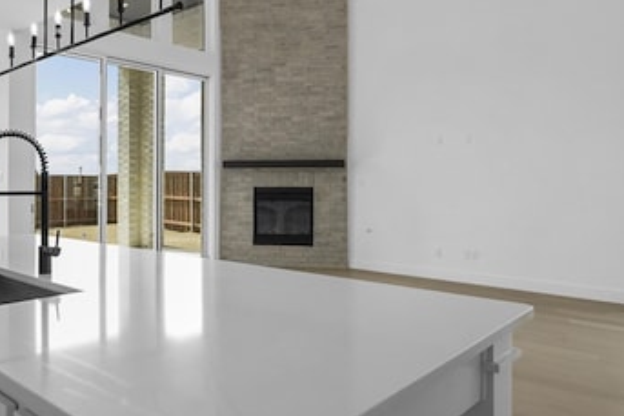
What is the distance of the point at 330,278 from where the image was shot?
5.99ft

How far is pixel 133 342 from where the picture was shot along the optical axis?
105cm

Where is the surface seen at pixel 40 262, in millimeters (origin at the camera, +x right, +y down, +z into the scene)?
(-914, 186, 1743)

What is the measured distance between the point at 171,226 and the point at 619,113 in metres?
5.17

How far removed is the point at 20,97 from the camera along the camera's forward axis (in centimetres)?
516

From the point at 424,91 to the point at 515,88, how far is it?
1.06 m

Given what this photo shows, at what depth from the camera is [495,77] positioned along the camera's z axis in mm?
6746

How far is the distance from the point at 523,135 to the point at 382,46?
213cm

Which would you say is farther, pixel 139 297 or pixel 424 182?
pixel 424 182

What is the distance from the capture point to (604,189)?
243 inches

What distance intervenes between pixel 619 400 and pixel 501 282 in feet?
11.1

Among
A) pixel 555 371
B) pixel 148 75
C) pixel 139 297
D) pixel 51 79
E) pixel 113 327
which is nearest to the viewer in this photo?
pixel 113 327

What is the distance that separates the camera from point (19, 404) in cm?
89

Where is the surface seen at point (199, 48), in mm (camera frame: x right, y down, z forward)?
(-1613, -2274, 7583)

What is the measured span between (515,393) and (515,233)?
11.5 ft

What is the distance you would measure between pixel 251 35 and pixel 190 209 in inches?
103

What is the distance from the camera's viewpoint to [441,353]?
1.12 meters

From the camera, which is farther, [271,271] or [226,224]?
[226,224]

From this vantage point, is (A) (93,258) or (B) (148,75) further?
(B) (148,75)

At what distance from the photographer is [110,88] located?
6.16 metres

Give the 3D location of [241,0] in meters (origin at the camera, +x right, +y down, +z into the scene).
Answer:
(-1.02, -2.94, 7.65)

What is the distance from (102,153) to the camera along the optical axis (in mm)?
6103

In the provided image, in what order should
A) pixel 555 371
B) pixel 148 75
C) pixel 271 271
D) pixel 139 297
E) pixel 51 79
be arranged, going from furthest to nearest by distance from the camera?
pixel 148 75 → pixel 51 79 → pixel 555 371 → pixel 271 271 → pixel 139 297
